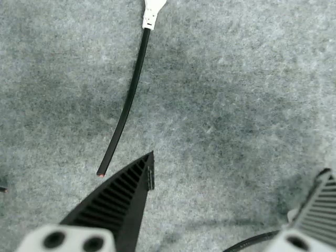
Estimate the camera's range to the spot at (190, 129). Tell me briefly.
About 7.6 inches from the camera.
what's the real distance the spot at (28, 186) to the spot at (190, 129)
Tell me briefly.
Just about 5.7 inches.
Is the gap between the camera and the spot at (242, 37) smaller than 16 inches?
yes
